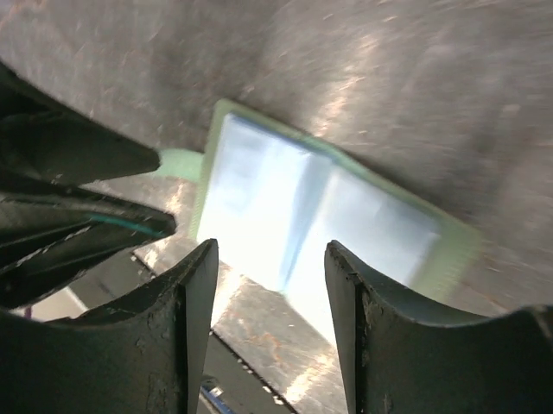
Operator: What's the depth to pixel [118, 23]?
Robot: I'd say 9.1in.
Operator: What is the distance between the camera and pixel [492, 203]?
Robot: 6.0in, roughly.
Operator: What distance is there between pixel [118, 23] and pixel [380, 384]?
Robot: It's about 10.4in.
Operator: Depth estimate for pixel [79, 249], please.
Robot: Approximately 6.1in.
